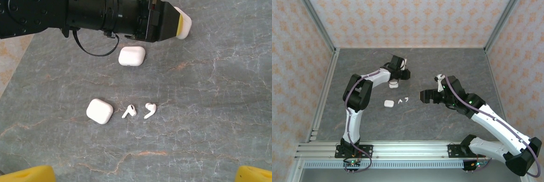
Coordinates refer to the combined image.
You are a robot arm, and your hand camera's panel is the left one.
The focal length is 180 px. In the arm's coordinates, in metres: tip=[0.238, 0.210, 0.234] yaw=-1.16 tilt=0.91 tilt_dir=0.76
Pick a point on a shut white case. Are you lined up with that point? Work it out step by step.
Shut white case: pixel (99, 111)
Spot straight below the gripper: (202, 175)
Error right in the image ≈ -0.186 m
Error up in the image ≈ 0.126 m
Image right, in the arm's axes = (cos(yaw), sin(yaw)) = (cos(-1.16), sin(-1.16)) = (0.399, -0.917)
Image up, in the arm's axes = (-sin(yaw), cos(yaw)) = (0.917, 0.399)
Move = error right · image right + error up · image up = -0.186 · (0.399, -0.917) + 0.126 · (0.917, 0.399) = (0.041, 0.221) m
Target = tip + move = (0.238, 0.210) + (0.041, 0.221) = (0.279, 0.431) m
Distance to move = √(0.041² + 0.221²) = 0.225 m
Lined up (within 0.02 m)? 0.225 ≥ 0.02, so no
